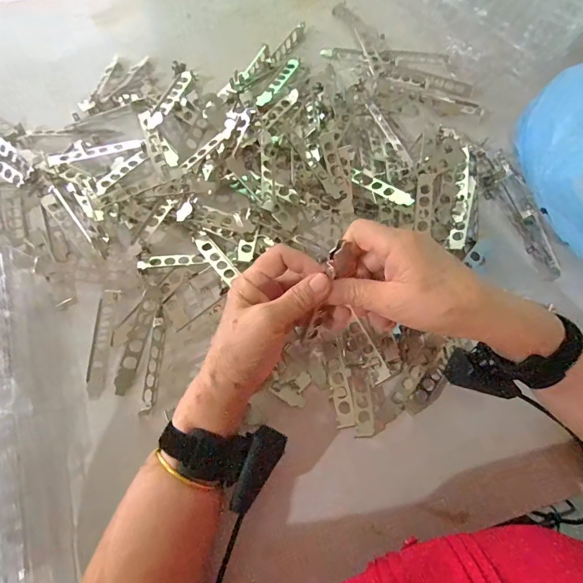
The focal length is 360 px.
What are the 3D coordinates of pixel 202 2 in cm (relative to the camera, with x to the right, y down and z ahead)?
(-15.3, -49.7, 65.7)

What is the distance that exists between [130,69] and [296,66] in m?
0.246

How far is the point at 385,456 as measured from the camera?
36.0 cm

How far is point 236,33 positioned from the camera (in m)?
0.609

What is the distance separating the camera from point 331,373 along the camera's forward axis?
38.2cm

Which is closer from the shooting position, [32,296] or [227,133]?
[32,296]

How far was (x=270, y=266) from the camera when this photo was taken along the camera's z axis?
1.011ft

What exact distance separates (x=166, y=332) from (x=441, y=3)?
59.9 centimetres

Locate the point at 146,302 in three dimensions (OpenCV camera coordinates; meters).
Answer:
(-0.162, 0.014, 0.408)

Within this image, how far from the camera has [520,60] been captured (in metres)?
0.502

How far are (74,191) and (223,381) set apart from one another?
13.48 inches

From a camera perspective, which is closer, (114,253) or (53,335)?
(53,335)

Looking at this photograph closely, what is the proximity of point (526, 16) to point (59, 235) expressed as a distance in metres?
0.653

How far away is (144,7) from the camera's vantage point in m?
0.650

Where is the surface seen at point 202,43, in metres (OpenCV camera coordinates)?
(-0.138, -0.389, 0.595)

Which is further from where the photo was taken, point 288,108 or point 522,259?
point 288,108

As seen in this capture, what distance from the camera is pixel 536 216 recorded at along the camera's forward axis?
1.530ft

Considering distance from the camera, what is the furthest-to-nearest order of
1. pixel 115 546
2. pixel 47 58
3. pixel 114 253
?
pixel 47 58 → pixel 114 253 → pixel 115 546

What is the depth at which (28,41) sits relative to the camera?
61.6 centimetres

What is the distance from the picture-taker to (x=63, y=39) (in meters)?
0.614

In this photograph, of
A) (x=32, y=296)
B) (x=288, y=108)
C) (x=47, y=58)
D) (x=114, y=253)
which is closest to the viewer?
(x=32, y=296)

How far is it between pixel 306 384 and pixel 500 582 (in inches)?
8.56

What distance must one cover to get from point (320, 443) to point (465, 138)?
0.452m
